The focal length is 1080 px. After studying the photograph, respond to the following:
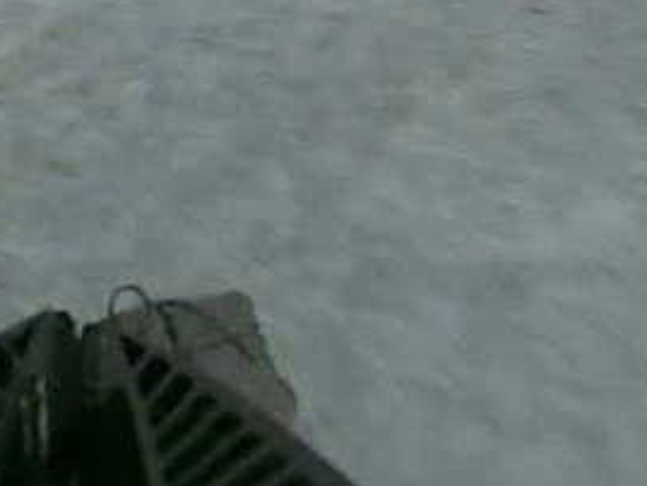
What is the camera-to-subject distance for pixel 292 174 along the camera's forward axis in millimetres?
401

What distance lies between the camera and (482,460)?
14.18 inches

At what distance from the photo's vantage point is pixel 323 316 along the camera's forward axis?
1.240ft

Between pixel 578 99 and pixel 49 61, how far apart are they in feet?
0.676

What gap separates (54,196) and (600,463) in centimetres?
20.6

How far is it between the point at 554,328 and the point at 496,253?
32 millimetres

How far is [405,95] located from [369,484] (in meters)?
0.149

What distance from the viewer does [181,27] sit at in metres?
0.427

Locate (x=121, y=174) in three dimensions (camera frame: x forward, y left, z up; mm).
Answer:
(397, 75, 25)

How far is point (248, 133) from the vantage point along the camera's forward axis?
0.408 m

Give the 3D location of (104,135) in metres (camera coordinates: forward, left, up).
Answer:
(0.404, 0.083, 0.040)

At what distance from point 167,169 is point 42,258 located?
57 mm

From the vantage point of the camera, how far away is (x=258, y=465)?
0.331ft

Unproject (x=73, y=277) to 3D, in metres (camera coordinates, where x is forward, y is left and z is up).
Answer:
(0.378, 0.088, -0.013)

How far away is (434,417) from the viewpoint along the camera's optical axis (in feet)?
1.200

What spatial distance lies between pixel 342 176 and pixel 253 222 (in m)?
0.038

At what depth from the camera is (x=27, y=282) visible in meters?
0.376

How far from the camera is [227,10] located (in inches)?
17.03
